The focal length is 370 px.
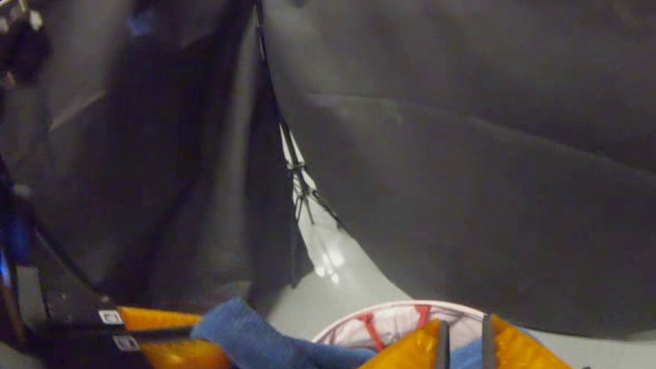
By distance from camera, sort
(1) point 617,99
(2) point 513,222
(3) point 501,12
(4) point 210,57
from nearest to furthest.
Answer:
(1) point 617,99
(3) point 501,12
(2) point 513,222
(4) point 210,57

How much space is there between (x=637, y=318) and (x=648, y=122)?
541 millimetres

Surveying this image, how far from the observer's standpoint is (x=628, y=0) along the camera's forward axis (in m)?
0.26

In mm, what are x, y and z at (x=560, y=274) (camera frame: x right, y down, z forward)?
(460, 222, 592)

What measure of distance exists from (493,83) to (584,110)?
14.8 centimetres

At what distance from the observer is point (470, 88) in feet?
1.68

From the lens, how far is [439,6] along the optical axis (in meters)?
0.47

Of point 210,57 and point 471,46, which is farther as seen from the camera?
point 210,57

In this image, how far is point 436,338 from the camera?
0.12 metres

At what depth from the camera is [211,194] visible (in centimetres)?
97.3

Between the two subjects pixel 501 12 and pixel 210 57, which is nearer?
pixel 501 12

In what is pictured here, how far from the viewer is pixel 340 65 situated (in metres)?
0.69

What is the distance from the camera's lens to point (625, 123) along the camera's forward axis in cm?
34.8

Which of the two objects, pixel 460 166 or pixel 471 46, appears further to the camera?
pixel 460 166

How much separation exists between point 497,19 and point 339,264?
1095mm

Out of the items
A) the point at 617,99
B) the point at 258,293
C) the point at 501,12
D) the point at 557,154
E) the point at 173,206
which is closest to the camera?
the point at 617,99

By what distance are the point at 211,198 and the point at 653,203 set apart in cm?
102.3

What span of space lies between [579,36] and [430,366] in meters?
0.47

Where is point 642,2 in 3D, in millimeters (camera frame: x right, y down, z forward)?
(344, -260, 245)

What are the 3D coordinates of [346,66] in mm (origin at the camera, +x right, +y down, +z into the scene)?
(24, -265, 682)

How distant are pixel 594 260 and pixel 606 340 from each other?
361mm

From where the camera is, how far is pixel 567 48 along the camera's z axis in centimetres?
35.8

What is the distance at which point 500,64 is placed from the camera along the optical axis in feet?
1.47
